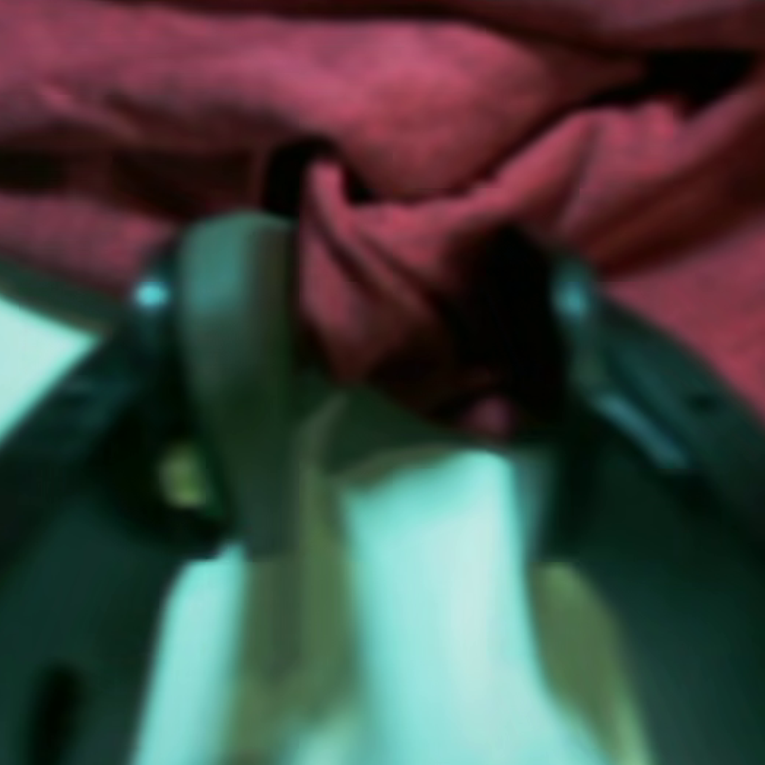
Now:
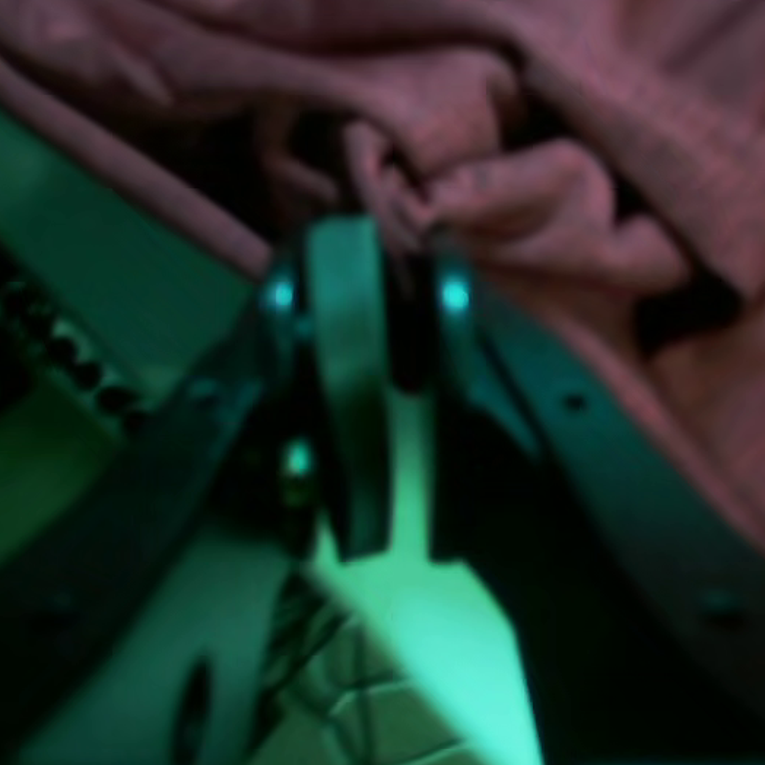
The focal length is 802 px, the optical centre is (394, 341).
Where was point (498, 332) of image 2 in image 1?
on the gripper
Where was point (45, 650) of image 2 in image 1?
on the gripper
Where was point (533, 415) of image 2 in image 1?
on the gripper
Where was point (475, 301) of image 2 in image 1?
on the gripper
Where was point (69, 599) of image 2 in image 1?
on the gripper
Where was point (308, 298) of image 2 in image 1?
on the gripper
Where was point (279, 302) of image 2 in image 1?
on the gripper
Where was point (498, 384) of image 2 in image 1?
on the gripper
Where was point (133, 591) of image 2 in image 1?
on the gripper
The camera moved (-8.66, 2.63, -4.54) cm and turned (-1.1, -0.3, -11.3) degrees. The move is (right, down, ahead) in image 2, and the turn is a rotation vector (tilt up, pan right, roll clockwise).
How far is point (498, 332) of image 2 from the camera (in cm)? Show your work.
Same point in image 1: it moves with the camera, so can't triangulate
Depth ≈ 9.4 cm
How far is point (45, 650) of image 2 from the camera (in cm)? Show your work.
Same point in image 1: it moves with the camera, so can't triangulate
Depth ≈ 5.5 cm
